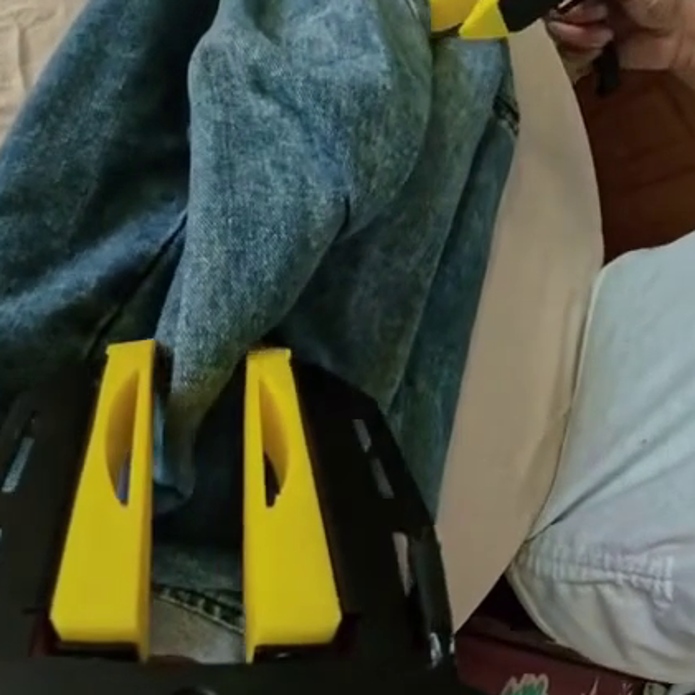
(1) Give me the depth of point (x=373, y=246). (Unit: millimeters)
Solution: 283 mm.
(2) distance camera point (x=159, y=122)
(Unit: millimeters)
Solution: Around 223 mm.
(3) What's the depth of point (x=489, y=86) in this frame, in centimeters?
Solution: Maybe 36.9 cm.
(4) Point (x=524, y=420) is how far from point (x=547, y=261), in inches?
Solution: Straight line: 6.8 in.
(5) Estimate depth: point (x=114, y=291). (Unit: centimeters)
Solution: Close to 19.6 cm.
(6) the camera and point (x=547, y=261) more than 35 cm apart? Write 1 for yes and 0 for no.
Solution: 1
